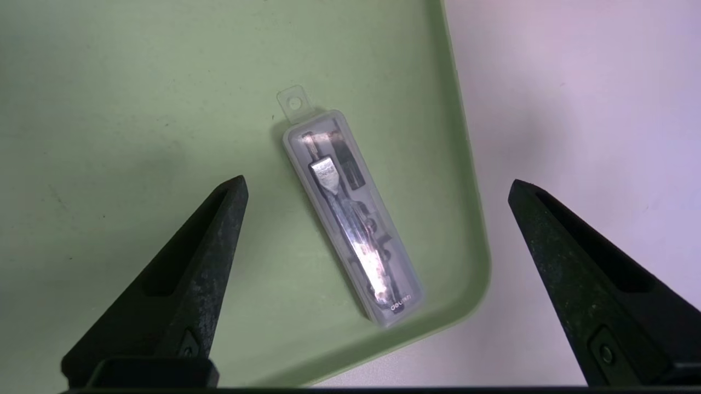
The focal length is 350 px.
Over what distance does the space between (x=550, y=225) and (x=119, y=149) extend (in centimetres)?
18.2

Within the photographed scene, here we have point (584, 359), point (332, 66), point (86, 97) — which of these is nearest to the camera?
point (584, 359)

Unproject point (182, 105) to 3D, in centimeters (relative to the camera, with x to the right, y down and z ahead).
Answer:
(-8.4, -4.7, 17.6)

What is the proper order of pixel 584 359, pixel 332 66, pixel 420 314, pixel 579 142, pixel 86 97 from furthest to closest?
pixel 579 142, pixel 420 314, pixel 332 66, pixel 86 97, pixel 584 359

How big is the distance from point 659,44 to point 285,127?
1.135 ft

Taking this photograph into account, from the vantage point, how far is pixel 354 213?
195 mm

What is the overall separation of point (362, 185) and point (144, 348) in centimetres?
14.4

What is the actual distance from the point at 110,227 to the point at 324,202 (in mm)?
103

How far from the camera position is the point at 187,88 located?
0.578 feet

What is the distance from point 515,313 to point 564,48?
0.205 m

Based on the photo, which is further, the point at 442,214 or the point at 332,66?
the point at 442,214

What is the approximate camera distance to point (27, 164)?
0.154 metres

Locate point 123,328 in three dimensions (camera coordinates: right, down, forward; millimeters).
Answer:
(-43, 24, 66)

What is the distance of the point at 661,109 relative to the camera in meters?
0.312

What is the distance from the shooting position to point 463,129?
9.03 inches

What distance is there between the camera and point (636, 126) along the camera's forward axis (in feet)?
0.984

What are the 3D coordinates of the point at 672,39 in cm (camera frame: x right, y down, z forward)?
(29.2, -14.5, 31.7)

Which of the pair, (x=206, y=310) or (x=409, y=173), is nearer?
(x=206, y=310)

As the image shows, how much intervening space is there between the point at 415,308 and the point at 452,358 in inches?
1.97

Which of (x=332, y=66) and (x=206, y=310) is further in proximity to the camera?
(x=332, y=66)

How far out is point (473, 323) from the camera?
0.793 ft

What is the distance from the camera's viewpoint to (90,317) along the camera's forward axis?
163 mm

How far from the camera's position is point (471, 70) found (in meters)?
0.239
